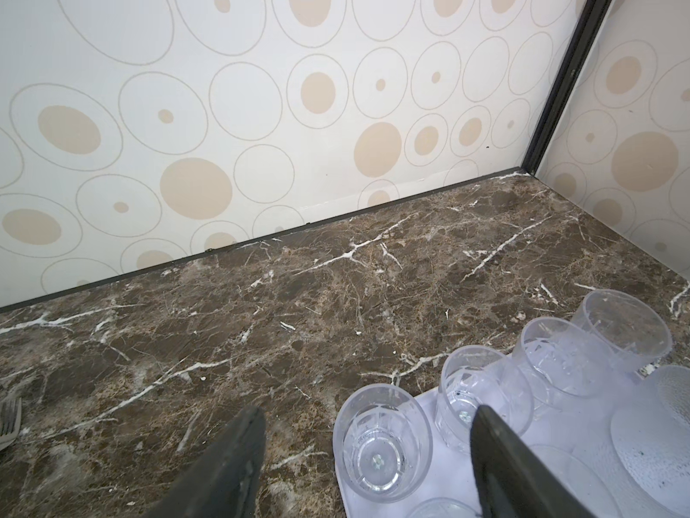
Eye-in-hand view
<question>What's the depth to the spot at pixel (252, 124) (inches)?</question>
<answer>18.7 inches</answer>
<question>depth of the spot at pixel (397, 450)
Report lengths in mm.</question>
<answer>308 millimeters</answer>
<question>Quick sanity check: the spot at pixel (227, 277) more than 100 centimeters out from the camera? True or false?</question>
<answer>false</answer>
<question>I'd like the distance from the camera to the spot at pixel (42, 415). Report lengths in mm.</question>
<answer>372 millimeters</answer>
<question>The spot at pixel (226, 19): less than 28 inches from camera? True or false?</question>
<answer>true</answer>
